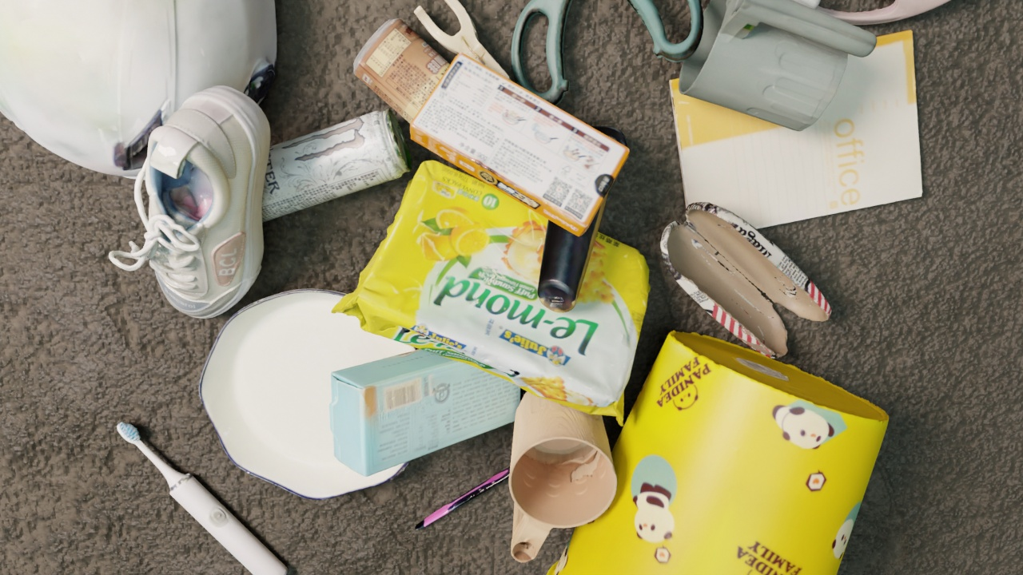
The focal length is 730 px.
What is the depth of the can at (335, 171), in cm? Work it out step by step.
Edges: (264, 185), (403, 138)
Actual size ≈ 12.3 cm
Apparent size = √((403 − 264)² + (185 − 138)²) = 147 px
Distance = focal length × actual size / apparent size = 730 × 12.3 / 147 = 61.1 cm
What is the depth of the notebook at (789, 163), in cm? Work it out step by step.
Edges: (679, 160), (918, 113)
Actual size ≈ 21.2 cm
Apparent size = √((918 − 679)² + (160 − 113)²) = 244 px
Distance = focal length × actual size / apparent size = 730 × 21.2 / 244 = 63.4 cm
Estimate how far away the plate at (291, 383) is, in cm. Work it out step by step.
Edges: (210, 350), (411, 350)
Actual size ≈ 18.6 cm
Apparent size = 411 − 210 = 201 px
Distance = focal length × actual size / apparent size = 730 × 18.6 / 201 = 67.6 cm
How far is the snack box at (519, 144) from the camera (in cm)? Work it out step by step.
Edges: (431, 93), (606, 194)
Actual size ≈ 15.4 cm
Apparent size = √((606 − 431)² + (194 − 93)²) = 202 px
Distance = focal length × actual size / apparent size = 730 × 15.4 / 202 = 55.7 cm
